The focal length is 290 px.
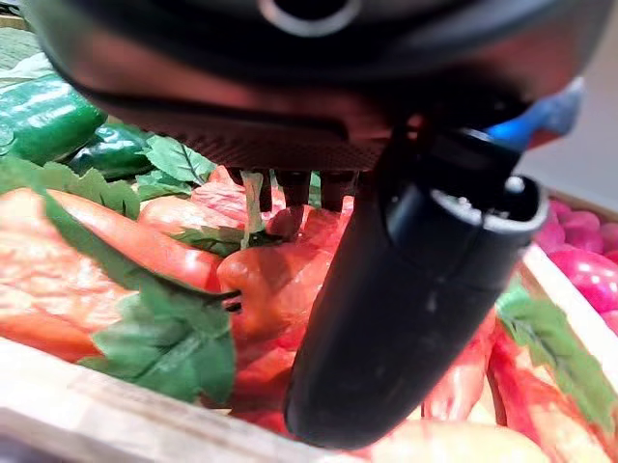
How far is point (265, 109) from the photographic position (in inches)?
2.05

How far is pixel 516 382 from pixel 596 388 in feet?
0.115

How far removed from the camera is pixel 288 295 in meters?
0.105

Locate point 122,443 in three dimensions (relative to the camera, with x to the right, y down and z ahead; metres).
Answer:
(-0.051, 0.051, 0.074)

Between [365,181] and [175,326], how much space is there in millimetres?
85

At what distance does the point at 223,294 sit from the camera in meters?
0.106

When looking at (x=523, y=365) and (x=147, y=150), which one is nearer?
(x=523, y=365)

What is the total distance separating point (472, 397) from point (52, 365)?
147 mm

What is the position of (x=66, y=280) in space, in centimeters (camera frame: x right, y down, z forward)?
(-9.4, 1.4, 10.7)

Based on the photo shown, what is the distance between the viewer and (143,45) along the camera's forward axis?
0.041 metres

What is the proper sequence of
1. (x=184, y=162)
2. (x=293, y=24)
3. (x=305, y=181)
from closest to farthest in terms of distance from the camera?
1. (x=293, y=24)
2. (x=305, y=181)
3. (x=184, y=162)

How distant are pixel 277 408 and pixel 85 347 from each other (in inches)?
2.76

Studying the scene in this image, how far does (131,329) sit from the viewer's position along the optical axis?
99mm

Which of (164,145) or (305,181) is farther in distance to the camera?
(164,145)

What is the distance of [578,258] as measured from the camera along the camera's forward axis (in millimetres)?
225

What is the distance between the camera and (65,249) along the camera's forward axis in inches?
4.45

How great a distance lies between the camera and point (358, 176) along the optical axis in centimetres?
11.9

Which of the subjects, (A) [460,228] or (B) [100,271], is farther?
(B) [100,271]

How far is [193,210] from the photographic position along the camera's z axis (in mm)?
152

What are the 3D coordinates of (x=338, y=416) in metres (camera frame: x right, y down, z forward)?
(0.003, 0.039, 0.066)

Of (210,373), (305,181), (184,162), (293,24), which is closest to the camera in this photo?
(293,24)

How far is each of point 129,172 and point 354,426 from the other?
0.656 feet

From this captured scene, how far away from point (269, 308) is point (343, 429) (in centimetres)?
4.7
